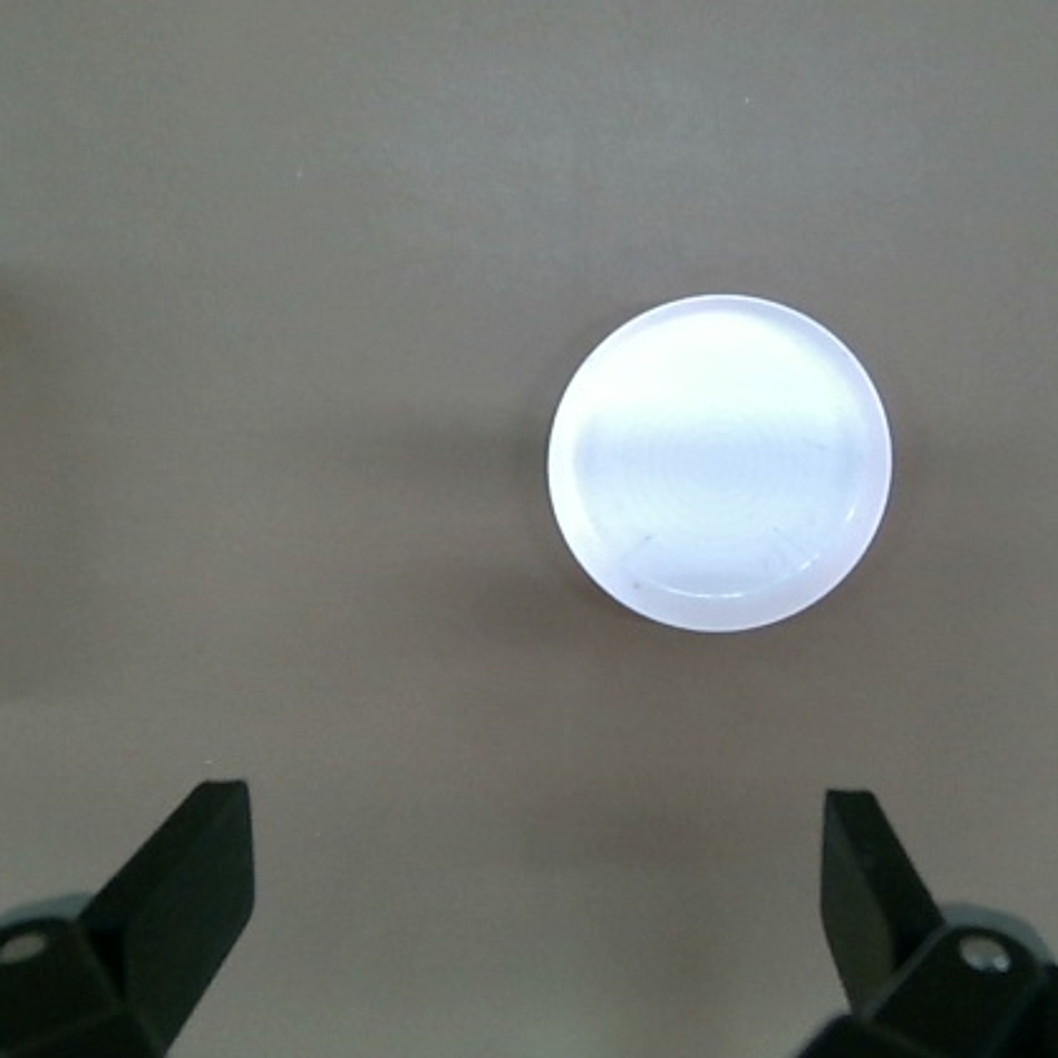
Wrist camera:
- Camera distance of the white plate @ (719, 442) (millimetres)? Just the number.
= 534
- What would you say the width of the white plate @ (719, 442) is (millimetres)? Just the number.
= 185
